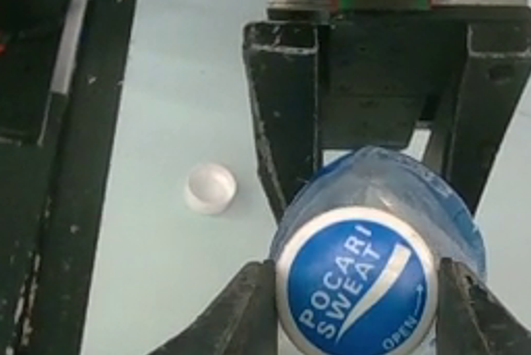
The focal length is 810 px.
A guess about which side of the blue-topped cap seen at (357, 272) the white cap seen at (210, 185) is on turned out correct. Which side was guessed, right or left?
left

If I poke the blue-topped cap seen at (357, 272) on its right side, will it slide toward the centre of the photo?
yes

If the photo is rotated 90 degrees clockwise, which ends up farther left: the white cap seen at (210, 185) or the blue-topped cap seen at (357, 272)?
the blue-topped cap

If the photo were read like a map with north at the top, which of the blue-topped cap seen at (357, 272) or the white cap seen at (210, 185) would be further north?
the white cap

